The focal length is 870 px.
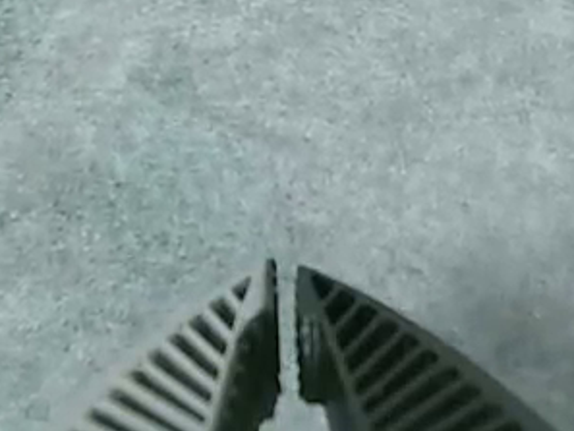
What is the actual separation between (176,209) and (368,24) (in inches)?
2.95

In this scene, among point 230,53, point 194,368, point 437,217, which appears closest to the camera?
point 194,368

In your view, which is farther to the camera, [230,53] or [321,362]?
[230,53]

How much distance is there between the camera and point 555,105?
229mm

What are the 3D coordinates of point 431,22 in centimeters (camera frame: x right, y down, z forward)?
(4.1, -5.5, 24.2)

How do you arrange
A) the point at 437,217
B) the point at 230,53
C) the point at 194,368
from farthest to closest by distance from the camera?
the point at 230,53, the point at 437,217, the point at 194,368

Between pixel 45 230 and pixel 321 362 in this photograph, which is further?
pixel 45 230

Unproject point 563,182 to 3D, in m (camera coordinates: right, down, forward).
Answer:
(0.072, -0.008, 0.222)

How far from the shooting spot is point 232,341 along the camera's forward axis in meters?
0.110

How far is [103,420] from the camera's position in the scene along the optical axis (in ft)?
0.323

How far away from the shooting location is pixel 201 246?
22.9 cm

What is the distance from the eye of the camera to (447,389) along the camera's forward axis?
0.099 meters

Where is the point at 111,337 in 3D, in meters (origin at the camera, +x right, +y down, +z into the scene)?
(-0.044, 0.030, 0.225)

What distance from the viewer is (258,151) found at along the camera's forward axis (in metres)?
0.236

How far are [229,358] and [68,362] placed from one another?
12.7cm

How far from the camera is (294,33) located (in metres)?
0.247

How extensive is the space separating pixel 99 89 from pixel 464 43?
0.104 meters

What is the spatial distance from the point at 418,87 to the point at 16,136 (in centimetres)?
11.2

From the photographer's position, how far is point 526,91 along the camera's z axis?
0.761 feet

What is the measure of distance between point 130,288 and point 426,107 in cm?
9.1

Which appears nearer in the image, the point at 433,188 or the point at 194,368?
the point at 194,368

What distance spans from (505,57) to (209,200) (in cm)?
9.0

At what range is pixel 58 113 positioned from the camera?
0.248 m
